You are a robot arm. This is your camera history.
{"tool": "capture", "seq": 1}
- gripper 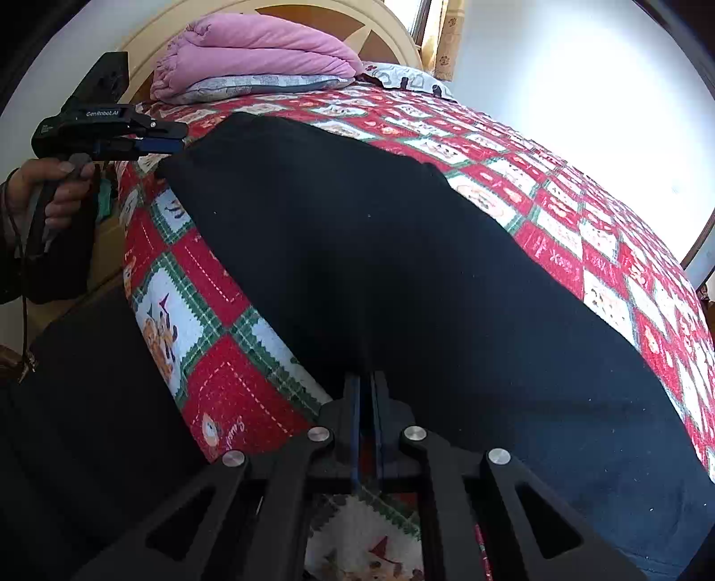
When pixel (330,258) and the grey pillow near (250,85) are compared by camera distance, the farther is the grey pillow near (250,85).
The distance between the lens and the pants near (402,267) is 0.144 meters.
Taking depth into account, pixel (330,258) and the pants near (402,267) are 0.039 meters apart.
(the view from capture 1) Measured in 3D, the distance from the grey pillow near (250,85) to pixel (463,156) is 0.498 meters.
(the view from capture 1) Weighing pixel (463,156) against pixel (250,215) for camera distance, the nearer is pixel (250,215).
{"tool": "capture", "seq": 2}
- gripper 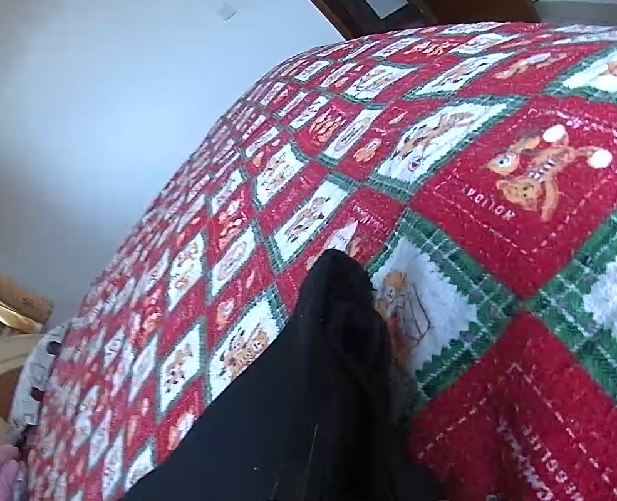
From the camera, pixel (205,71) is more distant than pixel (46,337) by 0.768 meters.
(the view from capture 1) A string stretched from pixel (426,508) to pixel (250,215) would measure 0.179 meters.
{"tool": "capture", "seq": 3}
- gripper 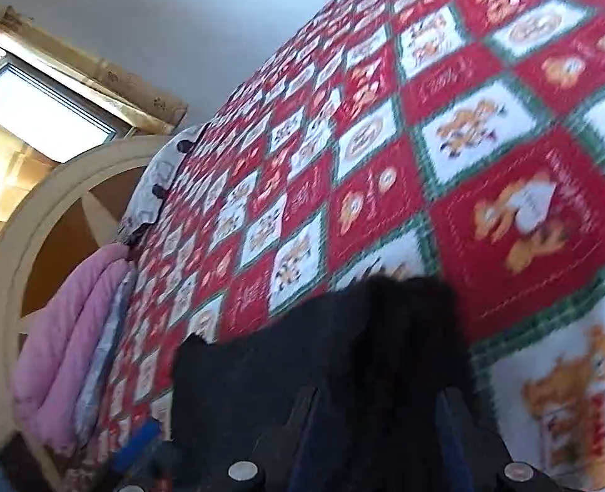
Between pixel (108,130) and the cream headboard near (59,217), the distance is 0.747 meters.
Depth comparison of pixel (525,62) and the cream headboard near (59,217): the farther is the cream headboard near (59,217).
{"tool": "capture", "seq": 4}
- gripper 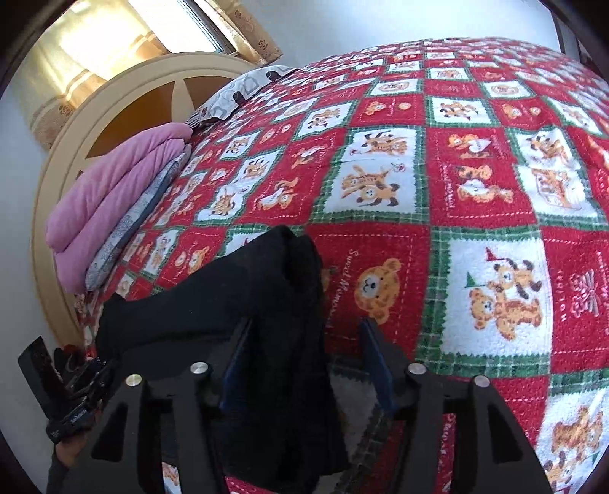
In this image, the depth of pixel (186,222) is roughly 0.305 meters.
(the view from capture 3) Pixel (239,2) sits 1.989 meters from the camera.
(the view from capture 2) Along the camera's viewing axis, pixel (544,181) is 0.122 meters out.
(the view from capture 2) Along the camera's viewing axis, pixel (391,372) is 0.125 meters out.
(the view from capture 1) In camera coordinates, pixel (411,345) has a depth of 0.127 meters.
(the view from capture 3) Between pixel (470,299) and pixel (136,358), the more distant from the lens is pixel (136,358).
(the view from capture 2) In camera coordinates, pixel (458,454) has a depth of 0.087 meters.
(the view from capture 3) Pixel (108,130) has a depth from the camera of 1.870 meters.
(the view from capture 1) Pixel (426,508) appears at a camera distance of 0.050 meters.
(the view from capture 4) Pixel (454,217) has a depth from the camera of 0.133 meters.
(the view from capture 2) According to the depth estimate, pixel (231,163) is 0.751 meters from the camera.
